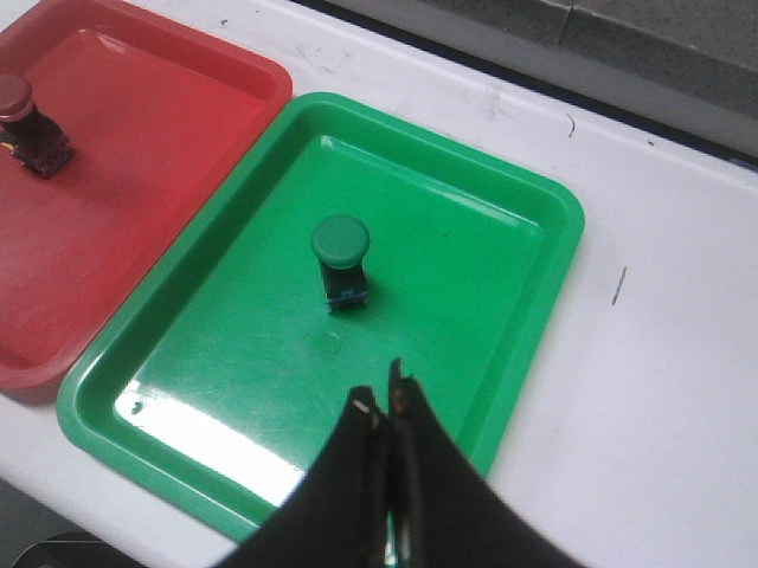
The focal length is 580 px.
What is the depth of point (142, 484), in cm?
34.1
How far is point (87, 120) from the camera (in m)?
0.505
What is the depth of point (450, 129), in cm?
52.6
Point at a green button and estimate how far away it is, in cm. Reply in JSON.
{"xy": [340, 239], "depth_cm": 37.0}
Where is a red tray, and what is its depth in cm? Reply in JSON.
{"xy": [161, 105], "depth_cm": 51.8}
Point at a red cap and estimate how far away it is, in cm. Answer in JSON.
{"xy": [17, 103], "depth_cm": 41.5}
